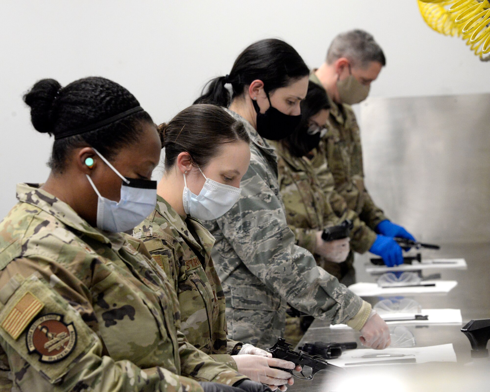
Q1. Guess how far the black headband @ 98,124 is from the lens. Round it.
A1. 1.3 metres

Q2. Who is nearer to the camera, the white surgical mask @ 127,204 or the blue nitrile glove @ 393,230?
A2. The white surgical mask

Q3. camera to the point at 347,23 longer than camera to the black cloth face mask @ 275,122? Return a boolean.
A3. True

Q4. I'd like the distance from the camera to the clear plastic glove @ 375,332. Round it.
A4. 1.8 metres

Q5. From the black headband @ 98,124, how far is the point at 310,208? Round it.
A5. 1.2 metres

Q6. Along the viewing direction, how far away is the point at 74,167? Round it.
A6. 1.3 metres

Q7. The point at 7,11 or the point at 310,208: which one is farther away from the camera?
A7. The point at 7,11

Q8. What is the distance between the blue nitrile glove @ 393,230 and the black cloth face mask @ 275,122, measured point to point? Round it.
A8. 1.3 metres

